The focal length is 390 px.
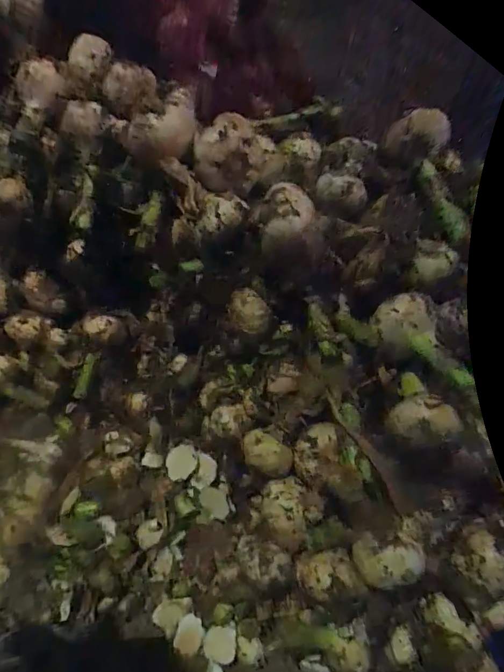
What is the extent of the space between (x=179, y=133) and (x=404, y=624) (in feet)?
1.540

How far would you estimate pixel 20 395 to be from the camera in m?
0.476

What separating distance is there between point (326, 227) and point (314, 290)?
0.192ft

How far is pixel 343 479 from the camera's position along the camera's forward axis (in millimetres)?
323

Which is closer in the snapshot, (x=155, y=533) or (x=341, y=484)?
(x=341, y=484)

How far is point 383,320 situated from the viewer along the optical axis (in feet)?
1.036

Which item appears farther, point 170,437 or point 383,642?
point 170,437

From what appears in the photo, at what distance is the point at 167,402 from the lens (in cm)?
47.3

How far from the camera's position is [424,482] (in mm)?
320

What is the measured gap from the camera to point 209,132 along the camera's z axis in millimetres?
330

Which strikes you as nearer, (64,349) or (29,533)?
(29,533)

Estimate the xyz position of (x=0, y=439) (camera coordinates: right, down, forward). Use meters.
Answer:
(-0.294, 0.121, 0.460)

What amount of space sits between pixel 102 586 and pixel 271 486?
20.4 cm

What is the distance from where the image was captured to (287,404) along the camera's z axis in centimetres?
35.9

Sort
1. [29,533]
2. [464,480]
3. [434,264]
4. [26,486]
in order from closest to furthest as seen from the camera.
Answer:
1. [464,480]
2. [434,264]
3. [29,533]
4. [26,486]

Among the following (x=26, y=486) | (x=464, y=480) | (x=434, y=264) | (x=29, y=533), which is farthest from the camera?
(x=26, y=486)

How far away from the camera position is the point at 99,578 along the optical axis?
1.279ft

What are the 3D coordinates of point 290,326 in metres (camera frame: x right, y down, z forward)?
(0.037, -0.009, 0.372)

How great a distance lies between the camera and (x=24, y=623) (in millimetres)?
360

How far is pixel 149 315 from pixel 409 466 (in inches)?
13.59

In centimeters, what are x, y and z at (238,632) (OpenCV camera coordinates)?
(-1.2, 28.0, 37.2)

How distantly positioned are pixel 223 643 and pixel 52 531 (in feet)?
0.645

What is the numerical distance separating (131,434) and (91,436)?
0.049 m
